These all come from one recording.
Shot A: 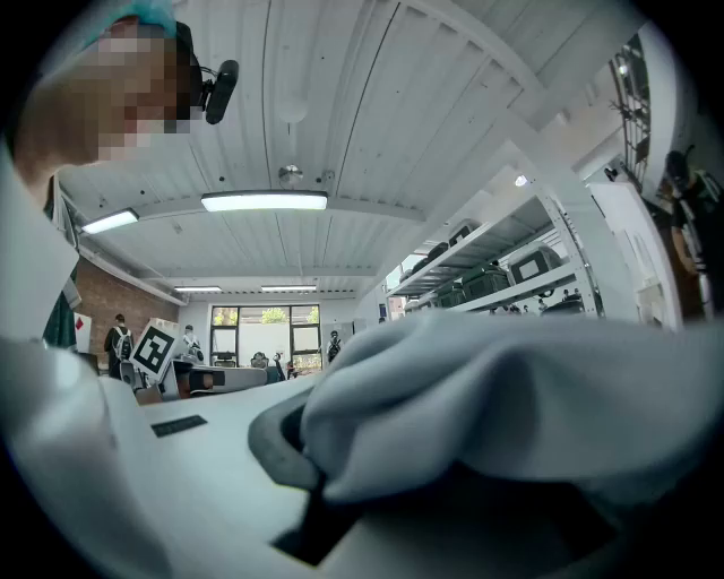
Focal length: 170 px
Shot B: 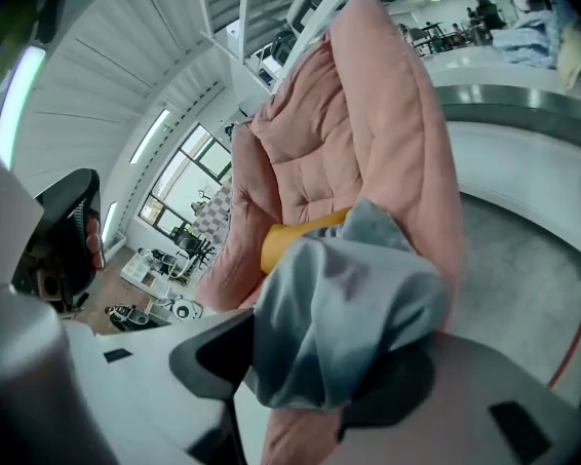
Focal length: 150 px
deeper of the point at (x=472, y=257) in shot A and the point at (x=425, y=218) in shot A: the point at (x=425, y=218) in shot A
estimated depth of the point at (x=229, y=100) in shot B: 3.1 m
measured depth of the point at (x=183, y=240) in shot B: 3.3 m
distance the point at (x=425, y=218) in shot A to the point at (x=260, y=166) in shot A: 2.0 m
